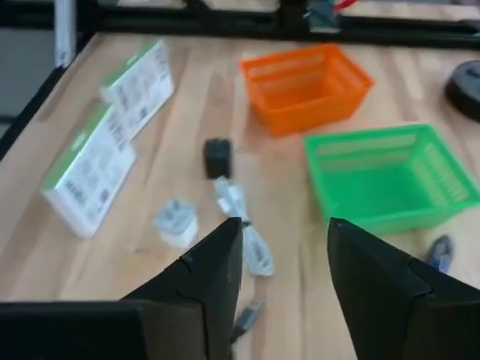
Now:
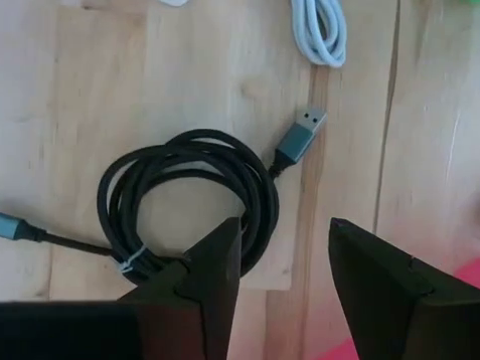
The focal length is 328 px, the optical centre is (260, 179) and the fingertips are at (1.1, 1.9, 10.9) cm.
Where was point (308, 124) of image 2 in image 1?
[253, 306]
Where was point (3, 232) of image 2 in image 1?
out of view
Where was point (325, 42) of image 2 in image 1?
[260, 262]
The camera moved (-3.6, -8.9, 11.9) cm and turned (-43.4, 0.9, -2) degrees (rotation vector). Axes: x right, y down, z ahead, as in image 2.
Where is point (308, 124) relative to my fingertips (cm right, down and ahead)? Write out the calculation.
In image 1: (253, 306)
Lens distortion: small
With the camera's turn undone = (253, 306) rotated by (43.4, -0.9, 2) degrees = (248, 45)
Disparity in y = 45 - 124 = -79 px
Pixels from centre = 45 - 179 = -134 px
Depth = (focal length * move down - pixels from centre * move ahead) / disparity = (328 * (-8.9) - (-134) * 11.9) / (-79) = (-2919.2 - (-1594.6)) / (-79) = -1324.6 / (-79) = 16.8 cm
Right of the camera = (x - centre x) * depth / focal length = (308 - 260) * 16.8 / 328 = 2.5 cm
Down from the camera = (y - centre y) * depth / focal length = (124 - 179) * 16.8 / 328 = -2.8 cm
Offset = (right, down, depth) - fingertips = (2.5, -2.8, 16.8) - (1.1, 1.9, 10.9) = (1.4, -4.7, 5.9) cm
Between the fingers? no
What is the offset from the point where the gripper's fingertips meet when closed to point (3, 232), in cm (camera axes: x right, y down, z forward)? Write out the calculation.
In image 1: out of view, so can't triangulate
Estimated depth: about 16.7 cm
Right of the camera: about -13.3 cm
Down from the camera: about 2.8 cm
Offset = (right, down, depth) - fingertips = (-13.3, 2.8, 16.7) - (1.1, 1.9, 10.9) = (-14.4, 0.9, 5.8) cm
Between the fingers? no
